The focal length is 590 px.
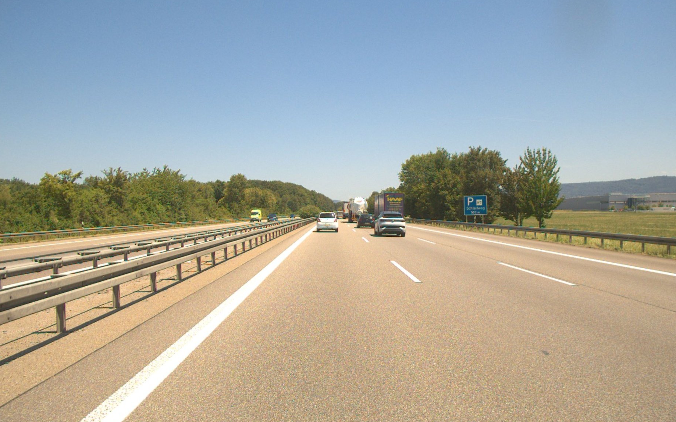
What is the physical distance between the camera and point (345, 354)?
6.46m

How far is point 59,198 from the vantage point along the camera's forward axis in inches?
2303

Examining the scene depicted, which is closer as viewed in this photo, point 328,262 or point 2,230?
point 328,262

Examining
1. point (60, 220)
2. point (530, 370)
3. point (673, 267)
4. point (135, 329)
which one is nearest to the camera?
point (530, 370)

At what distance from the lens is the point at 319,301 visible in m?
10.3

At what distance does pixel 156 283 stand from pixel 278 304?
10.1ft

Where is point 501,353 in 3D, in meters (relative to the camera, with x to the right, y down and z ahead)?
(1.80, 1.50, 6.54)

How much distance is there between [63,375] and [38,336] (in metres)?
2.23

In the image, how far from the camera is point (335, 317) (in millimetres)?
8630

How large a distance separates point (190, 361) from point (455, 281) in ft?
28.1

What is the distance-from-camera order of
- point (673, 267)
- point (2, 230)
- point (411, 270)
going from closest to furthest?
point (411, 270)
point (673, 267)
point (2, 230)

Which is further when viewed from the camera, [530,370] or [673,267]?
[673,267]

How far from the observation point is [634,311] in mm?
9622

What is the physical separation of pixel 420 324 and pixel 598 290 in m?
6.02

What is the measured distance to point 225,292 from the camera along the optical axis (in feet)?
36.8

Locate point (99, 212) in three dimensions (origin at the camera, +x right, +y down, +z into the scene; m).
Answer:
(-26.40, 0.13, 66.03)

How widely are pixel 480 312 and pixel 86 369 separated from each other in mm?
5842

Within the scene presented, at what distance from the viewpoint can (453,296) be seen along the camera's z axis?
11.2m

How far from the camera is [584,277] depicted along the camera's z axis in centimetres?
1480

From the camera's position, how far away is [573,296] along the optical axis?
37.4 feet

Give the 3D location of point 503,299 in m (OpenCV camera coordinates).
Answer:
(3.00, 1.53, 10.78)

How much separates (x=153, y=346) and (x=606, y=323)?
6196 millimetres

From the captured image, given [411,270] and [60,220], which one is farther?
[60,220]
